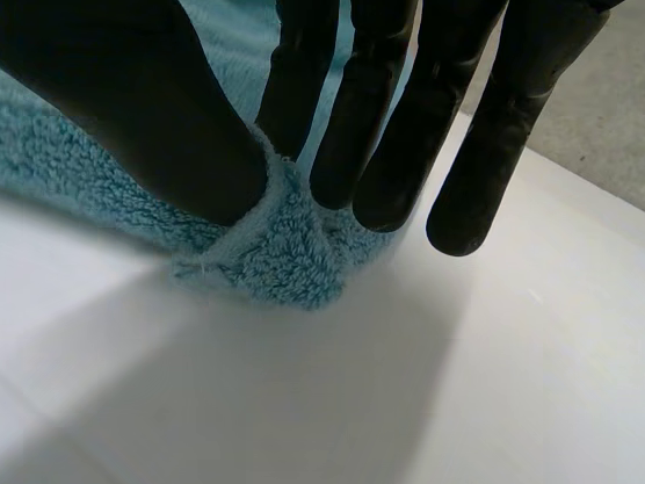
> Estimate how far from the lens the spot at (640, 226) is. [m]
~0.438 meters
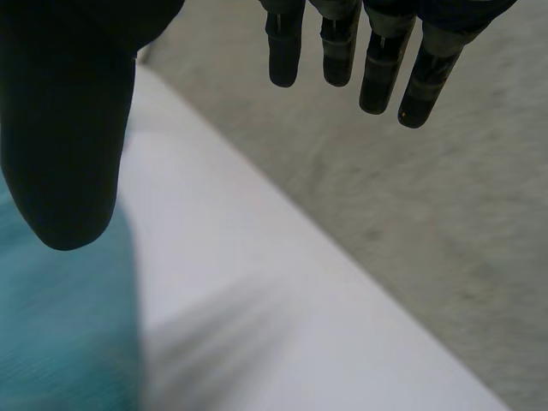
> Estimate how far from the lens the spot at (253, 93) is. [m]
~0.768 meters
